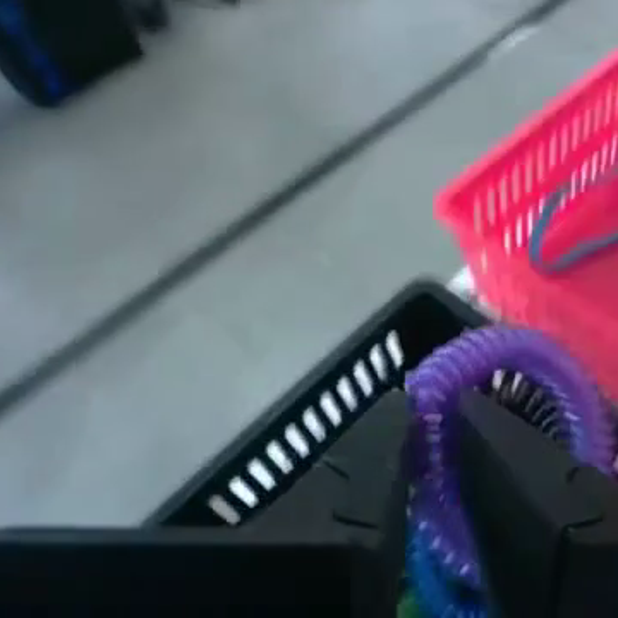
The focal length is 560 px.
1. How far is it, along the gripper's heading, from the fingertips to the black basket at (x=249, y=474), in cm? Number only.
4
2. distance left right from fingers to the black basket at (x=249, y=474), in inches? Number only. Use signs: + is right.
-2
